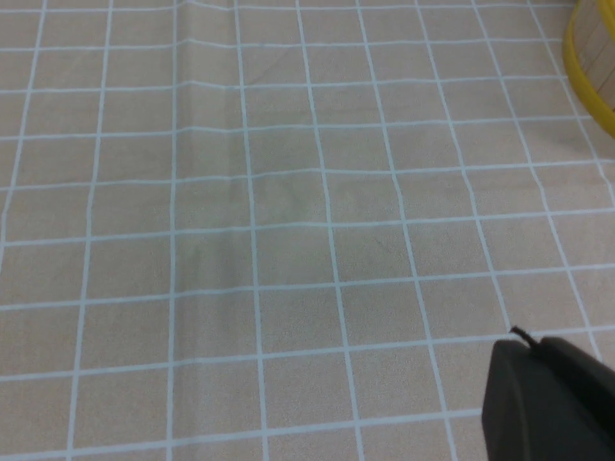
Tell me the distance from the viewpoint to the surface at (x=466, y=393). (in mm) Just the number.
303

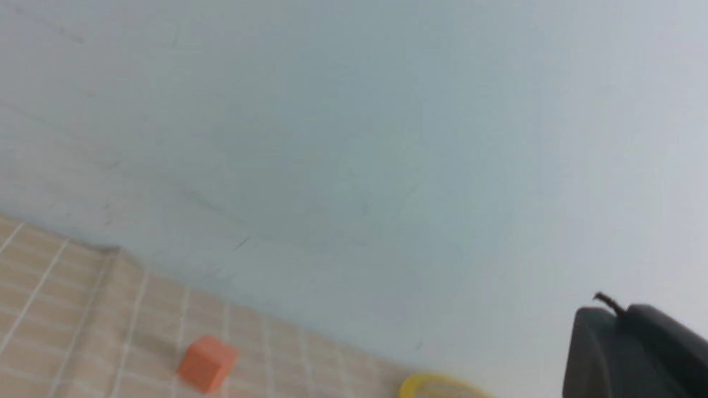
Tell me the distance from the viewpoint to the surface at (x=393, y=256). (in mm) Just the number.
694

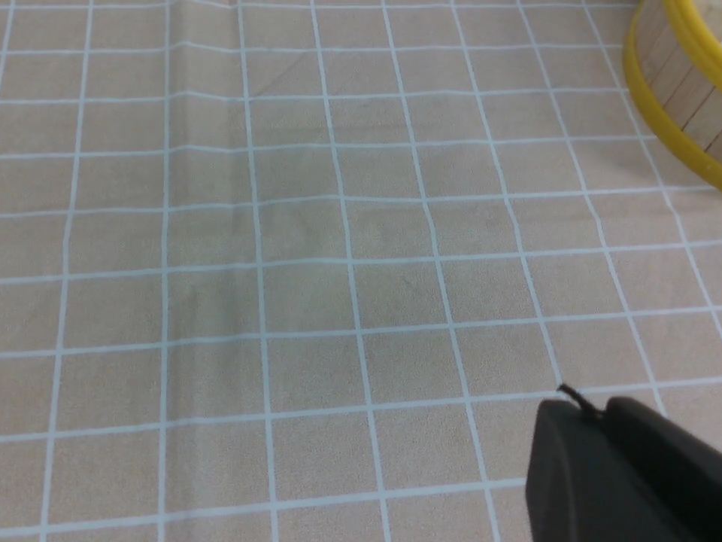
Tell me the distance from the viewpoint to the surface at (x=250, y=214). (in mm) Just the number.
355

